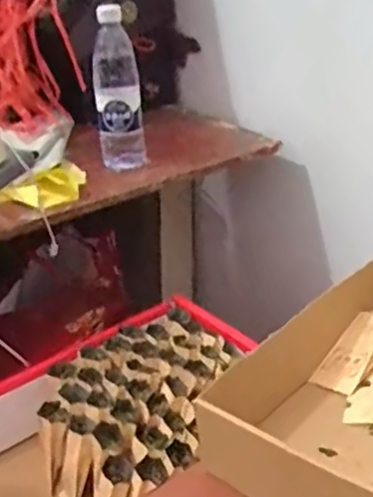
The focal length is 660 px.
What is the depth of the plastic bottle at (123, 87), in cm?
91.2
